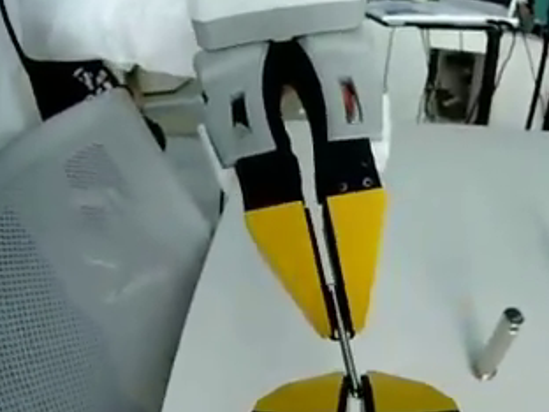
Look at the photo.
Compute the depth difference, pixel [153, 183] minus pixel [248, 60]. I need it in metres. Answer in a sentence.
Seen from the camera, pixel [153, 183] lies further off than pixel [248, 60] by about 0.171 meters.
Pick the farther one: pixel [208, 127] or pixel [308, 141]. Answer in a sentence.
Measured from the camera, the farther of pixel [208, 127] and pixel [308, 141] is pixel [308, 141].
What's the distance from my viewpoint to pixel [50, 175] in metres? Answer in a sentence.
Pixel [50, 175] has a depth from the camera of 0.245 meters.
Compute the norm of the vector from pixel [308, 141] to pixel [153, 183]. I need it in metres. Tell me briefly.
Straight-line distance, pixel [308, 141] to pixel [153, 183]: 0.254 meters.
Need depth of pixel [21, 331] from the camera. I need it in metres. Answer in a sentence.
Along the camera's viewing axis, pixel [21, 331] is 0.199 meters out.
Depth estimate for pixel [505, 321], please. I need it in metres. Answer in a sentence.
Pixel [505, 321] sits 0.173 meters from the camera.
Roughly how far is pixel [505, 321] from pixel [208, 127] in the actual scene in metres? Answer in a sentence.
From pixel [505, 321] to pixel [208, 127] it is 0.183 meters.
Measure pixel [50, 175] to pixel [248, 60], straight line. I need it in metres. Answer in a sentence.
distance from pixel [50, 175] to pixel [248, 60] is roughly 0.187 meters
